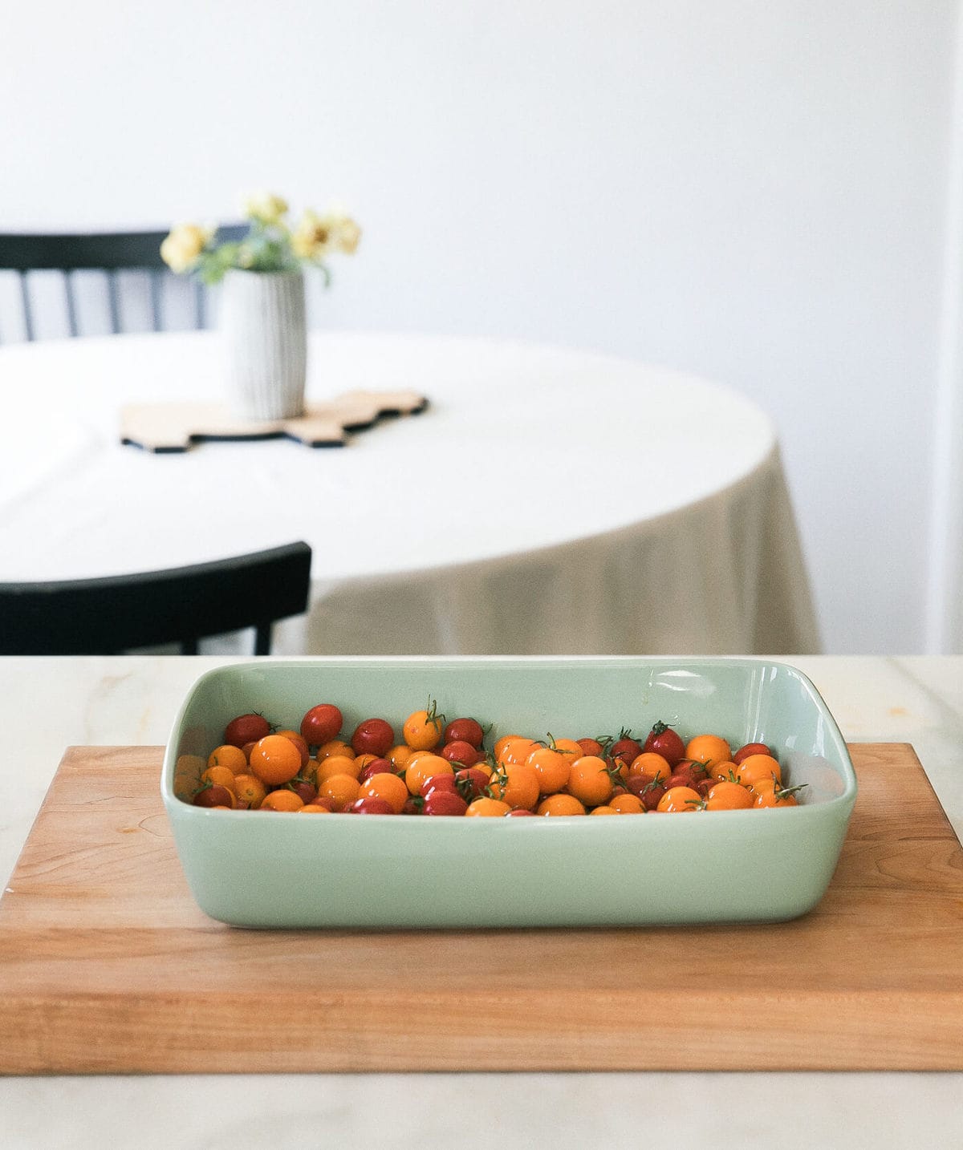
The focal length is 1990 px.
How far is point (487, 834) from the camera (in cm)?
102.1
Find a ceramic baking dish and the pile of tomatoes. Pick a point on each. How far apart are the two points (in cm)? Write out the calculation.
Ceramic baking dish: at (518, 848), depth ≈ 102.3 cm
Pile of tomatoes: at (480, 768), depth ≈ 108.3 cm
Gap in the image plane ≈ 4.0 cm
Depth gap = 108.3 - 102.3 = 6.0 cm
Straight-line distance = √(gap in the image plane² + depth gap²) = √(4.0² + 6.0²) = 7.2 cm
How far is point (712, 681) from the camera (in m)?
1.129
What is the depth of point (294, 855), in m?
1.024
